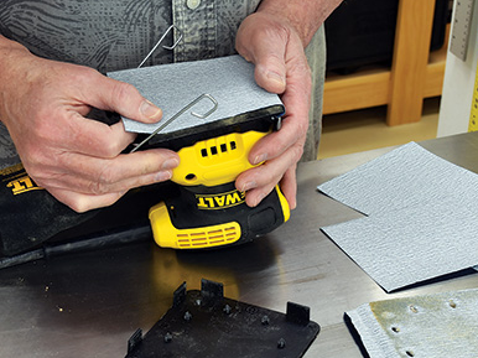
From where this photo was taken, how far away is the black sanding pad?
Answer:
73.9 centimetres.
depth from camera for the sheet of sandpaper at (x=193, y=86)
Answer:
79.6 centimetres.
